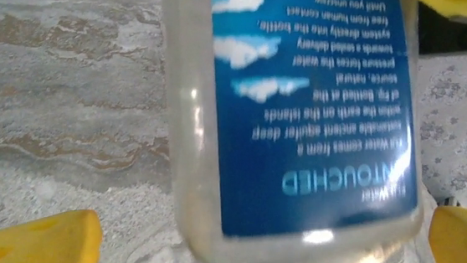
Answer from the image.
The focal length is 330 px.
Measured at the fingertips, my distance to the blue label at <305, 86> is 5.2 centimeters.
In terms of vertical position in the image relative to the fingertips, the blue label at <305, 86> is further up.
